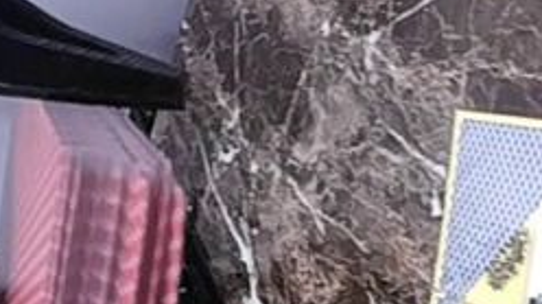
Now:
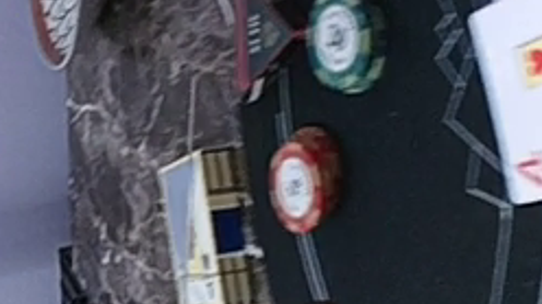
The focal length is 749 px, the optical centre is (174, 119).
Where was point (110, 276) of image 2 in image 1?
[227, 181]
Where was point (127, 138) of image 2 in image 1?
[340, 12]
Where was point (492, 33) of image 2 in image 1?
out of view
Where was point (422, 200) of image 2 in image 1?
out of view
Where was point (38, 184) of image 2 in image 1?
[131, 15]
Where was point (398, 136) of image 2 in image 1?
out of view
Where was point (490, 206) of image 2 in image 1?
out of view
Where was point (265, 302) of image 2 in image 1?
out of view
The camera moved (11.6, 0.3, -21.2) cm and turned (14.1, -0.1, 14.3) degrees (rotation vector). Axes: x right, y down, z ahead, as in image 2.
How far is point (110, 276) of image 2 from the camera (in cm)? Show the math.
Match in image 1: (227, 181)
Lens distortion: small
Corrected for the turn = (227, 181) rotated by (-14.1, 0.1, -14.3) degrees = (269, 356)
Parallax in x = 269 - 110 = 159 px
Pixels from centre = 269 - 174 = 95 px
Depth = (focal length * move right - pixels from centre * move ahead) / parallax = (749 * 11.6 - 95 * (-21.2)) / 159 = (8688.4 - (-2014)) / 159 = 10702.4 / 159 = 67.3 cm
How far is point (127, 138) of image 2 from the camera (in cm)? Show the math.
Match in image 1: (340, 12)
Lens distortion: small
Corrected for the turn = (340, 12) rotated by (-14.1, 0.1, -14.3) degrees = (331, 158)
Parallax in x = 331 - 127 = 204 px
Pixels from centre = 331 - 174 = 157 px
Depth = (focal length * move right - pixels from centre * move ahead) / parallax = (749 * 11.6 - 157 * (-21.2)) / 204 = (8688.4 - (-3328.4)) / 204 = 12016.8 / 204 = 58.9 cm
